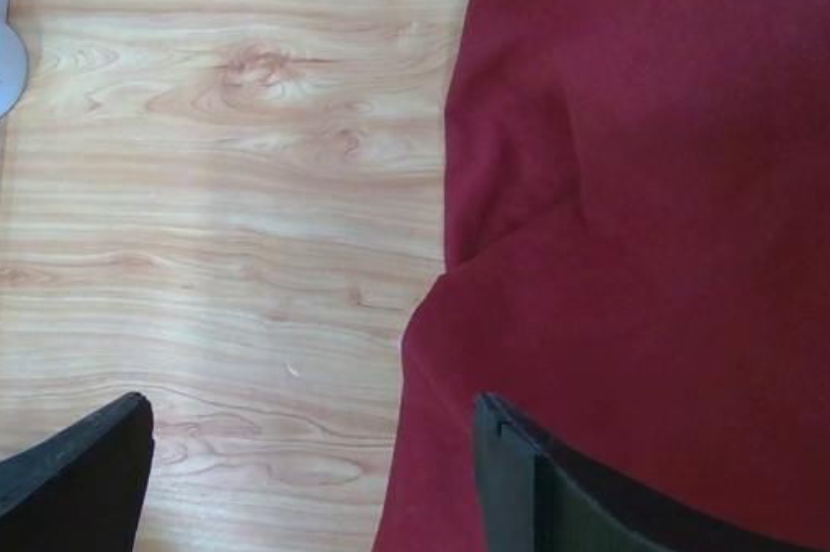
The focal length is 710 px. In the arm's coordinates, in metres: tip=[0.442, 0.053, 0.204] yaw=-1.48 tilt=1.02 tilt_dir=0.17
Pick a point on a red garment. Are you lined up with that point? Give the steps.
Red garment: at (765, 173)
Spot straight below the gripper: (377, 418)
Error right in the image ≈ 0.109 m
Error up in the image ≈ 0.058 m
Image right, in the arm's axes = (cos(yaw), sin(yaw)) = (cos(-1.48), sin(-1.48)) = (0.091, -0.996)
Image up, in the arm's axes = (-sin(yaw), cos(yaw)) = (0.996, 0.091)
Move = error right · image right + error up · image up = 0.109 · (0.091, -0.996) + 0.058 · (0.996, 0.091) = (0.068, -0.103) m
New position = tip + move = (0.442, 0.053) + (0.068, -0.103) = (0.510, -0.050) m
Distance to move = √(0.068² + (-0.103)²) = 0.123 m
Lined up (within 0.02 m)? 0.123 ≥ 0.02, so no
